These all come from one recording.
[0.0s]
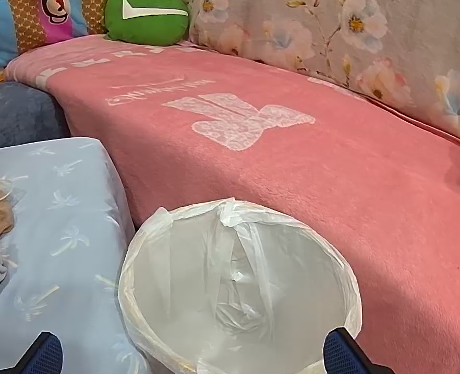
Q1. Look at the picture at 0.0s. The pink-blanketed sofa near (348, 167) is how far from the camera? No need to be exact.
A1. Roughly 51 centimeters.

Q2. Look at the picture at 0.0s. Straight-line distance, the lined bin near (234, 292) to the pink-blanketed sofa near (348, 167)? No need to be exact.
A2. Roughly 28 centimeters.

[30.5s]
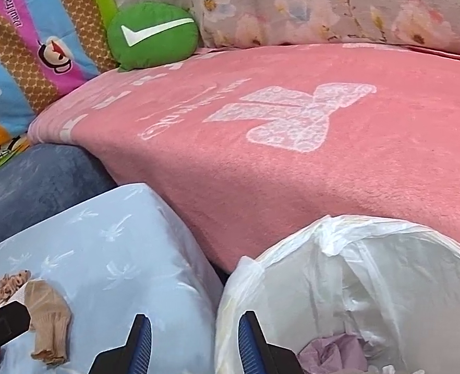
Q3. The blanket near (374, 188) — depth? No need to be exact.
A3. Roughly 30 centimeters.

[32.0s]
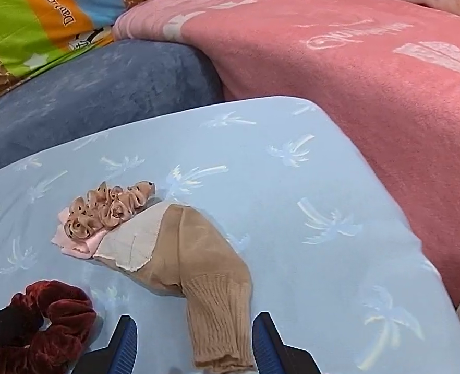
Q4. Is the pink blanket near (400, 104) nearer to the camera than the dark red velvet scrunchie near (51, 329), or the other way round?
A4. The dark red velvet scrunchie.

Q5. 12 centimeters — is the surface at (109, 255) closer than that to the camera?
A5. Nope.

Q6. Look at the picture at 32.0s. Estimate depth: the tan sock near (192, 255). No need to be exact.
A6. Roughly 18 centimeters.

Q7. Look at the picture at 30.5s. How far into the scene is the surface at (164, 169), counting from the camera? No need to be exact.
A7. Roughly 53 centimeters.

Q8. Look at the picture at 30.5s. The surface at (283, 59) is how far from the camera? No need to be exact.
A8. Roughly 76 centimeters.

